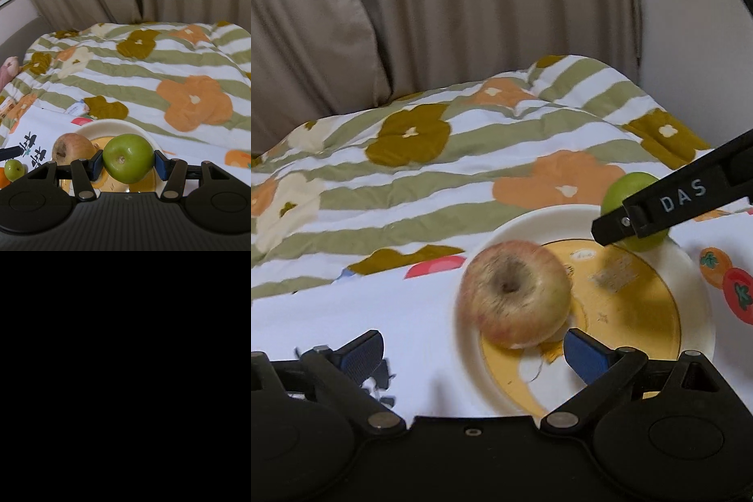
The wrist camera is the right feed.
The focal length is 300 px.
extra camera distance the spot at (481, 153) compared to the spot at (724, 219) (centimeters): 40.1
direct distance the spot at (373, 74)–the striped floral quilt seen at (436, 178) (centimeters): 55.9
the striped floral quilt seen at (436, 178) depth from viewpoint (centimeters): 66.1
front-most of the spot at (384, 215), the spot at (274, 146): spot at (384, 215)
